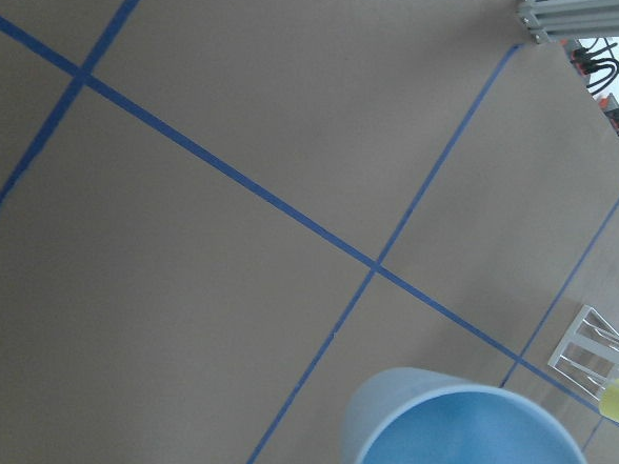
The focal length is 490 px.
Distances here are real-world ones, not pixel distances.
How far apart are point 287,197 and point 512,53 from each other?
1.198 feet

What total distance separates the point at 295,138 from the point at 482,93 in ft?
0.909

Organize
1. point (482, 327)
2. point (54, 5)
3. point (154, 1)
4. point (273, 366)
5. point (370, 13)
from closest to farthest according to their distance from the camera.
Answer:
point (54, 5) → point (154, 1) → point (370, 13) → point (273, 366) → point (482, 327)

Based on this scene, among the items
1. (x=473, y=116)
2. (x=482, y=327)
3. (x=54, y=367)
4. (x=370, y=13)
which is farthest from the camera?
(x=482, y=327)

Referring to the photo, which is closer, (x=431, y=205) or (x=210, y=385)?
(x=210, y=385)

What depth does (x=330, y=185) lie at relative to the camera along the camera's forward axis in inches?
22.59

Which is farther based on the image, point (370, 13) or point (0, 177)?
point (370, 13)

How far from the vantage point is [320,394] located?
65.5 centimetres

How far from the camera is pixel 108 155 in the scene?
17.87 inches

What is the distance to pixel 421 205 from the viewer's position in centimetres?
64.8

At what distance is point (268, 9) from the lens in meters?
0.487

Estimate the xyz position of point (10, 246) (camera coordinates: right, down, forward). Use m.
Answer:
(-0.267, 0.013, 0.436)

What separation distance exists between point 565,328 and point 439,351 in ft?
1.014

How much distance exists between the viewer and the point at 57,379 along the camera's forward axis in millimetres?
486

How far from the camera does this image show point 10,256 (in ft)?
1.438

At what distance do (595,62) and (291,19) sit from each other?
57.9 centimetres

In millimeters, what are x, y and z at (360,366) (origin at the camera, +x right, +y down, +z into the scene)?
(71, 187, 677)

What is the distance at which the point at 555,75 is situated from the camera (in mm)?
697

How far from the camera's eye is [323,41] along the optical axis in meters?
0.522

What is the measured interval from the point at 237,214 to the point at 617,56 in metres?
0.814

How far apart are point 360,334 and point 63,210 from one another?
15.53 inches

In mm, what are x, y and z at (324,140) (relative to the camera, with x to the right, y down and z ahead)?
(17, -103, 554)

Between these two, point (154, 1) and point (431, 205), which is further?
point (431, 205)
